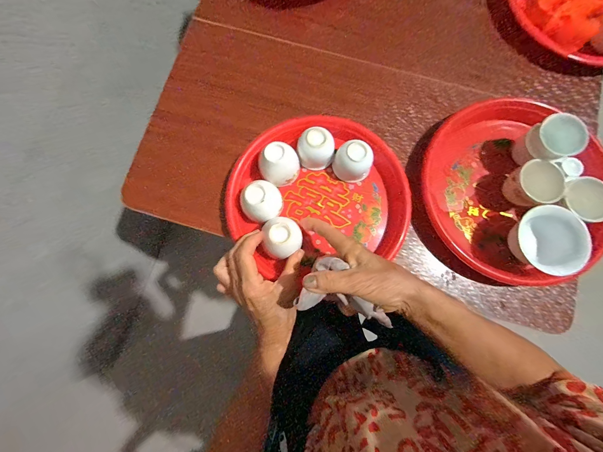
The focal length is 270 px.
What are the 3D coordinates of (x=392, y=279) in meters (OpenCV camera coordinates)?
(0.091, 0.054, 0.272)

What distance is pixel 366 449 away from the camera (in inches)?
9.91

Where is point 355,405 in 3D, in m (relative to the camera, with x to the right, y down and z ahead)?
(0.062, 0.207, 0.313)

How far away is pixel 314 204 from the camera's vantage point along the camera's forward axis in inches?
15.22

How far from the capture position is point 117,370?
765 mm

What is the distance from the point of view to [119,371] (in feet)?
2.517

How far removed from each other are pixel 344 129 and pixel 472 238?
0.777 ft

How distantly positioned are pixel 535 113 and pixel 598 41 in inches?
7.25

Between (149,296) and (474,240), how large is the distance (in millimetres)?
915

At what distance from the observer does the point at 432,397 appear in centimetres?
30.1

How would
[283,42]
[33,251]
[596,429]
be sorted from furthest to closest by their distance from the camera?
[33,251] > [283,42] > [596,429]

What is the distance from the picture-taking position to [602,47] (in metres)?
0.417

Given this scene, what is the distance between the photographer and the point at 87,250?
0.637 metres

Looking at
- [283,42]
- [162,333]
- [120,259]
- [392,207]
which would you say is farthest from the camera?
[162,333]

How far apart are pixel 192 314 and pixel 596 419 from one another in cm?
97.3

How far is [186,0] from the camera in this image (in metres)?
0.633

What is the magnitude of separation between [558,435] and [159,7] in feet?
2.922

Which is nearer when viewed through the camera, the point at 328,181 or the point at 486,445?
the point at 486,445

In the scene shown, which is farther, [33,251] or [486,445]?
[33,251]

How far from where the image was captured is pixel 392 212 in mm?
381

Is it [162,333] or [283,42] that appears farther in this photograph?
[162,333]

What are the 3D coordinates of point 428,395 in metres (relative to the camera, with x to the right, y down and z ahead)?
(0.145, 0.192, 0.308)

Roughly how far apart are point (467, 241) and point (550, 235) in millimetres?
95
